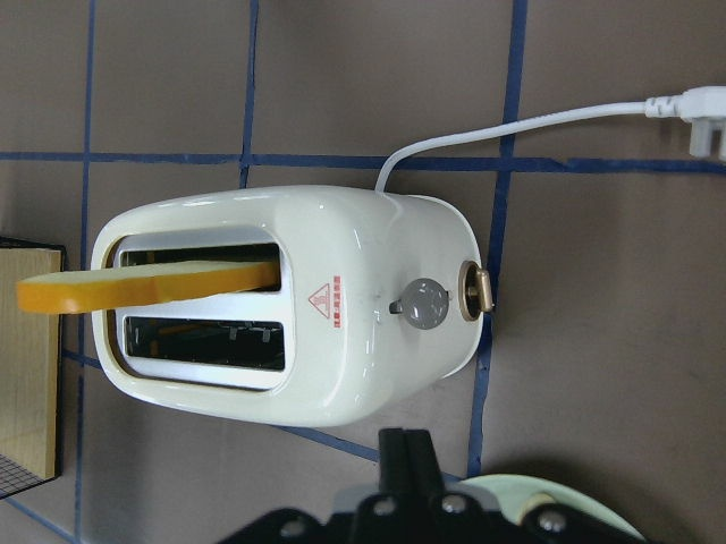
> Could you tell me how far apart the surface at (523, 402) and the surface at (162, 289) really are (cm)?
25.3
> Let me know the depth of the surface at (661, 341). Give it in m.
0.325
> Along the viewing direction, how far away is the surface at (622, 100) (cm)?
33.0
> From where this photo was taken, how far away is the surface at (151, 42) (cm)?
54.5
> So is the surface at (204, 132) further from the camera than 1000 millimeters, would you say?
No
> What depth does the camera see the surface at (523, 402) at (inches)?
14.5
